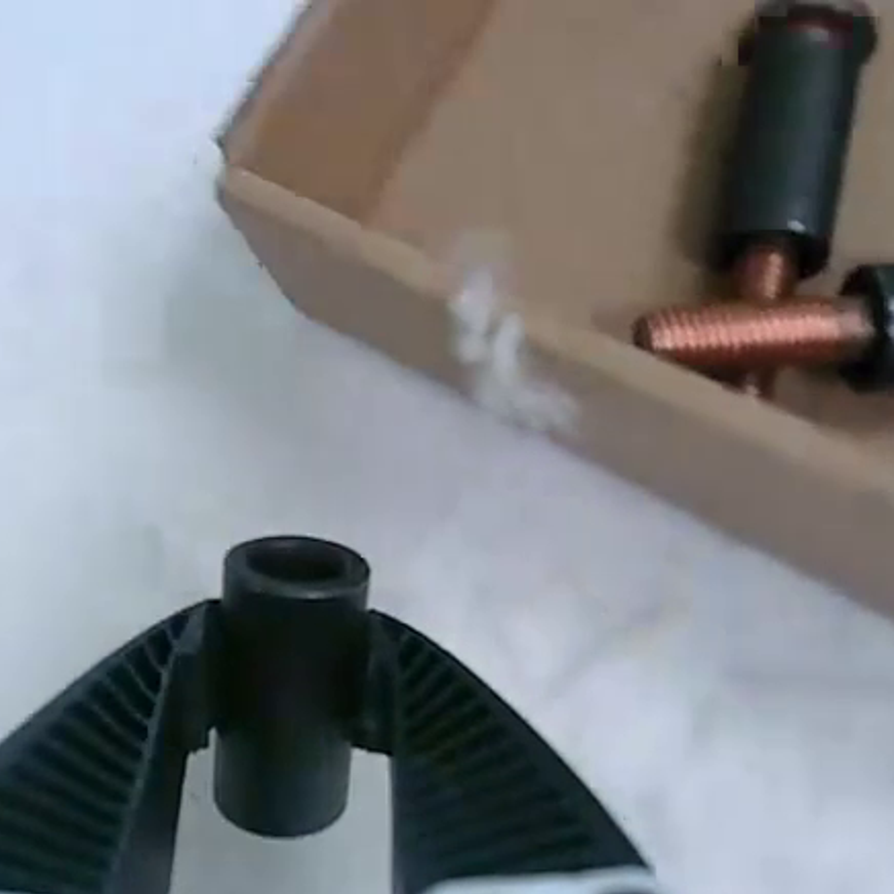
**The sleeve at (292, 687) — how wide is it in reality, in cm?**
Close to 1.8cm.

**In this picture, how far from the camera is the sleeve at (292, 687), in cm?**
About 11.6cm from the camera.

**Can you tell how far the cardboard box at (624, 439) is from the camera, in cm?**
The depth is 13.7cm.

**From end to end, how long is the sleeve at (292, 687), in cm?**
4.0cm or so.

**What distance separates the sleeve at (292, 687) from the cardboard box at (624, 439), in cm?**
I get 6.2cm.

